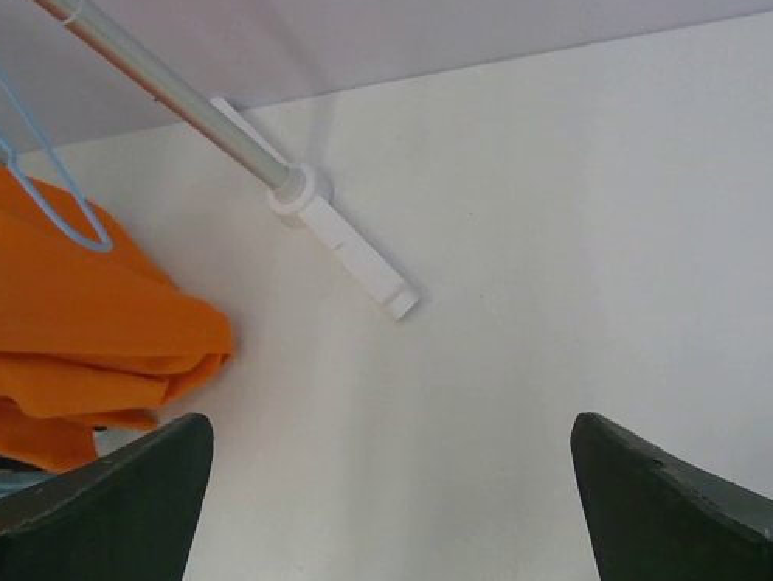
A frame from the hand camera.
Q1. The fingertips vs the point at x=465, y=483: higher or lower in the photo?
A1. The fingertips are higher in the photo.

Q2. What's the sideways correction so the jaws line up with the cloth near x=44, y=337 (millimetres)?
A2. The horizontal offset in the image from the tool tip to the cloth near x=44, y=337 is 223 millimetres left.

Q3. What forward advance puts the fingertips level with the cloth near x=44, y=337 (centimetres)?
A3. The forward distance from the fingertips along the gripper's pointing direction to the cloth near x=44, y=337 is 16.7 centimetres.

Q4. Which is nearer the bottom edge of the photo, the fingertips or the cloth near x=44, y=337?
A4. The fingertips are nearer the bottom of the photo than the cloth near x=44, y=337.

